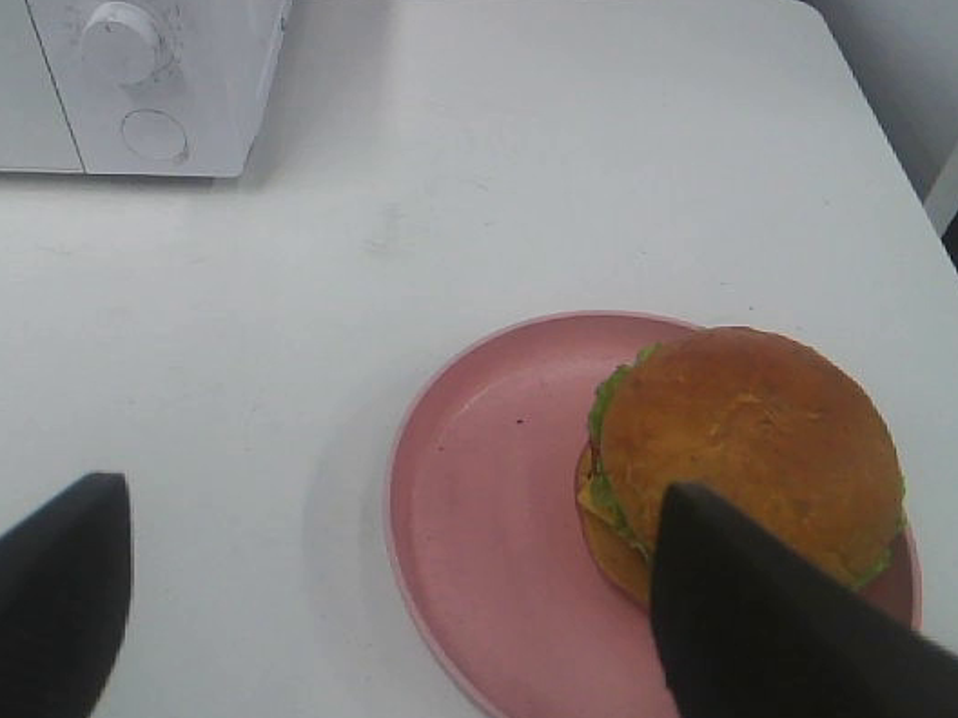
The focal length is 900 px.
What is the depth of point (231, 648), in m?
0.359
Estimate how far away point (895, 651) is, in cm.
8.4
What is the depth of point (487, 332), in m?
0.467
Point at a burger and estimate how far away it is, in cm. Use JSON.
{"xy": [746, 450], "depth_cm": 29.1}
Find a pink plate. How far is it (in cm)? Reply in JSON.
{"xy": [483, 504], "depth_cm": 39.3}
